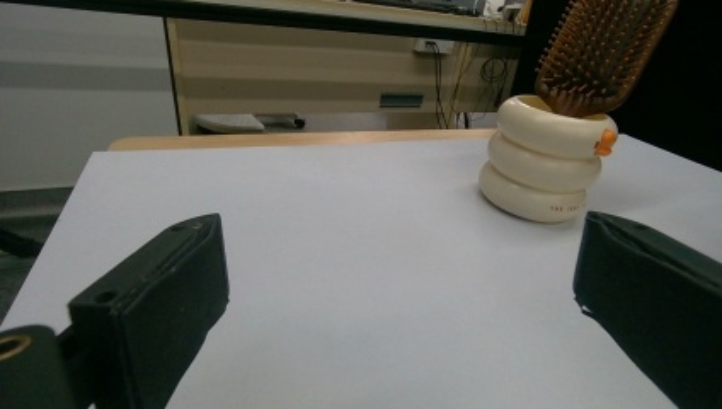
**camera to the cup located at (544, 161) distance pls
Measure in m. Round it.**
0.32

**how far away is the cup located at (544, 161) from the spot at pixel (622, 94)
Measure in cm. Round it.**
9

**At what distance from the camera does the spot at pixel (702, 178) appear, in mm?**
503

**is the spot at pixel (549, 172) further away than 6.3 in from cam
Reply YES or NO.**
YES

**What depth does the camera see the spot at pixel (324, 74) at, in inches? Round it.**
57

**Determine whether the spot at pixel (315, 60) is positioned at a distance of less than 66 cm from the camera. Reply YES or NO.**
NO

